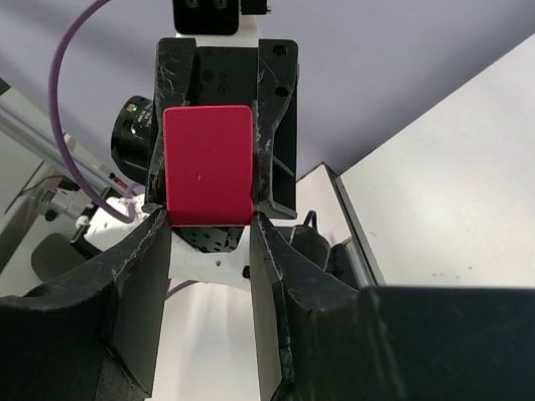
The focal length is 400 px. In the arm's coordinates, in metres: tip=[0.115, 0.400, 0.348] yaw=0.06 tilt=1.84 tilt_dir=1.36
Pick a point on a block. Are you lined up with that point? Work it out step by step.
Block: at (209, 165)
Spot straight below the gripper: (209, 220)
Error right in the image ≈ 0.018 m
Error up in the image ≈ -0.004 m
Image right, in the arm's axes = (cos(yaw), sin(yaw)) = (cos(0.06), sin(0.06)) = (0.998, 0.060)
Image up, in the arm's axes = (-sin(yaw), cos(yaw)) = (-0.060, 0.998)
Move = error right * image right + error up * image up = 0.018 * (0.998, 0.060) + (-0.004) * (-0.060, 0.998) = (0.018, -0.003) m
New position = tip + move = (0.115, 0.400) + (0.018, -0.003) = (0.133, 0.397) m
Length of the move = sqrt(0.018^2 + (-0.003)^2) = 0.018 m
Lined up (within 0.02 m)? 0.018 < 0.02, so yes
